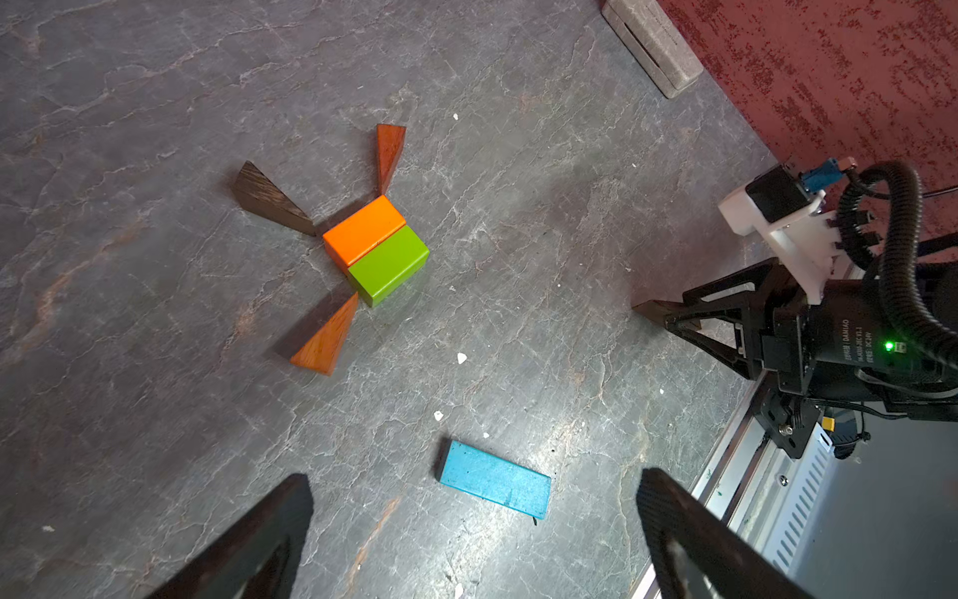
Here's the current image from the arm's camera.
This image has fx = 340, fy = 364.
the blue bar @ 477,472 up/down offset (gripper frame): 14.1 cm down
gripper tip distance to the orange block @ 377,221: 22.2 cm
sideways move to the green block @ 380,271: 7.3 cm left
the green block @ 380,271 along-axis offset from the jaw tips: 18.1 cm
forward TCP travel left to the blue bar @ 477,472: 11.1 cm
